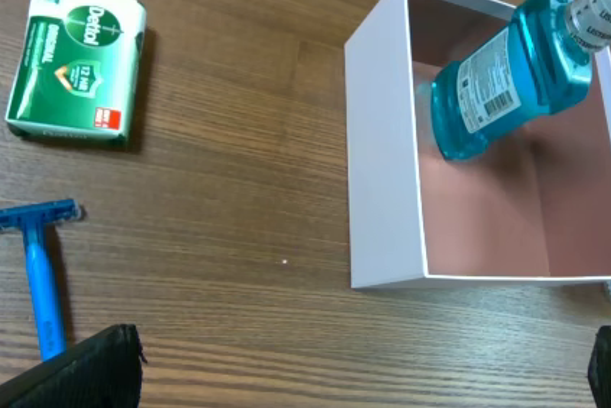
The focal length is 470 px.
Where should a robot be, left or right of the green box at x=72, y=94, to pull it away from the side edge of the picture it's nearest?
Answer: right
To remove the green box at x=72, y=94 from the shot by discarding one half, left or right, which half goes?
Answer: left
